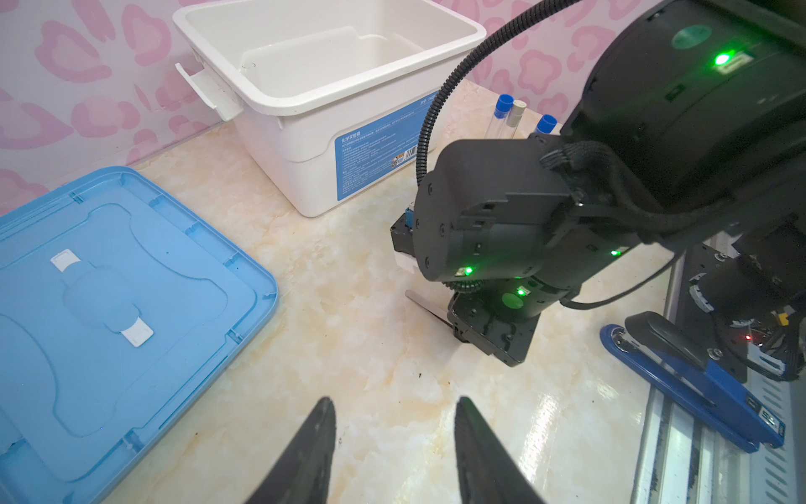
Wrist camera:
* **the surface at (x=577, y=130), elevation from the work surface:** 0.229 m.
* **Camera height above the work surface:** 0.311 m.
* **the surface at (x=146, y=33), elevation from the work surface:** 0.123 m.
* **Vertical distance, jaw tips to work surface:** 0.205 m.
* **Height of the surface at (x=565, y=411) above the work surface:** 0.000 m.
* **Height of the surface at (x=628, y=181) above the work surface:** 0.235 m.
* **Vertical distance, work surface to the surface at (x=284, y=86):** 0.071 m.
